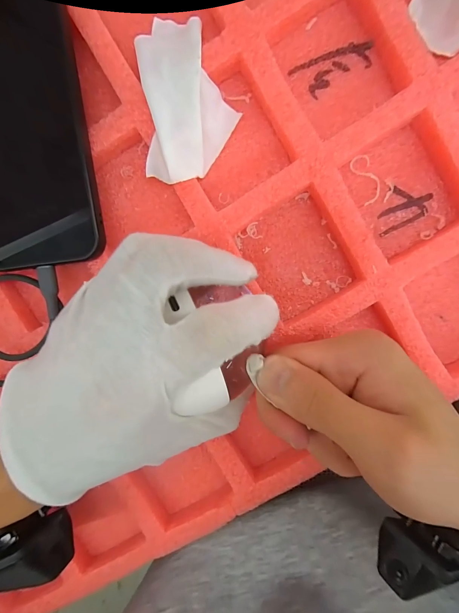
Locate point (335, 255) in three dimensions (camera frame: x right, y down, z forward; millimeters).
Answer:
(67, -32, 182)

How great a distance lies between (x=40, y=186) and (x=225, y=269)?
0.575 feet

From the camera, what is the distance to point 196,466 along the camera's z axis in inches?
8.08

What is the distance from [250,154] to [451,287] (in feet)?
0.494

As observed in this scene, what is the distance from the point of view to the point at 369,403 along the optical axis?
0.122 metres

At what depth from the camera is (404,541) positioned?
158 millimetres

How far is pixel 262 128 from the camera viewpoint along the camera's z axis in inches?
6.84

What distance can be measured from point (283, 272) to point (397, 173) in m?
0.089

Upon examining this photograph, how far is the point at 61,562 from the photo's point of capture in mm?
168

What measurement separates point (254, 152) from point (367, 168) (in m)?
0.069

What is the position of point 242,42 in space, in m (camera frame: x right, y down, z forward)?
(0.007, -0.143, 0.156)

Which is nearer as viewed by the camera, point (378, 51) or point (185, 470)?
point (378, 51)

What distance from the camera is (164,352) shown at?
3.90 inches

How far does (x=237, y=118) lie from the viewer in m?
0.173

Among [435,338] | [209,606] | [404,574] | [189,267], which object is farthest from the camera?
[209,606]

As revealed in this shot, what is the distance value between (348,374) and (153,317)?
8.6cm

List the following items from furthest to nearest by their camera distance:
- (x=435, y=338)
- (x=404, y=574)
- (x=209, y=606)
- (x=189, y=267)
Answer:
1. (x=209, y=606)
2. (x=435, y=338)
3. (x=404, y=574)
4. (x=189, y=267)

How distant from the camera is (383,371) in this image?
4.72 inches

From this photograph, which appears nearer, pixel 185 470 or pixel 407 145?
pixel 407 145

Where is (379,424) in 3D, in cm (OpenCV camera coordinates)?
(5.6, 4.4, 10.8)

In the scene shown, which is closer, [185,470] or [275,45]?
[275,45]

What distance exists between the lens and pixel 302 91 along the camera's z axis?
0.171 meters

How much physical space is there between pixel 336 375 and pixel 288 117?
140 millimetres
